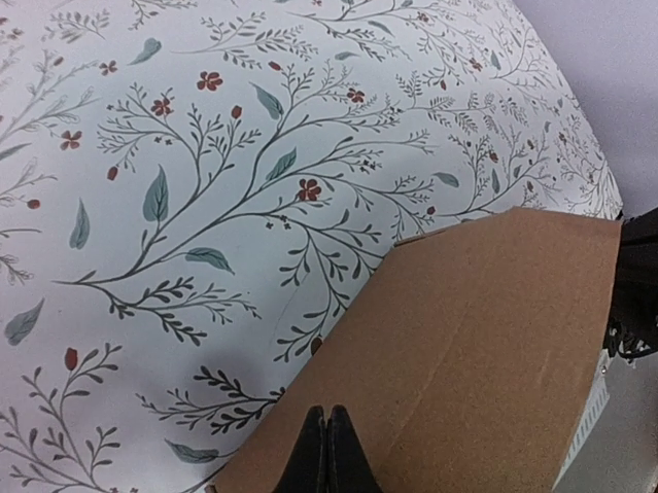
Seen from the camera, the surface at (554, 81) lies at a depth of 40.8 centimeters.
The real-world distance between the surface at (369, 121) and the surface at (533, 199) is approximately 19.2 centimeters.
Looking through the camera, the surface at (311, 359) is about 18.5 centimeters away.
The distance from the camera to the surface at (309, 238) is 20.2 centimeters.
Of the surface at (369, 121) and the surface at (149, 150), the camera is closer to the surface at (149, 150).
The picture puts the surface at (533, 199) at a depth of 30.6 centimeters.
The picture puts the surface at (530, 164) at a depth of 31.7 centimeters.
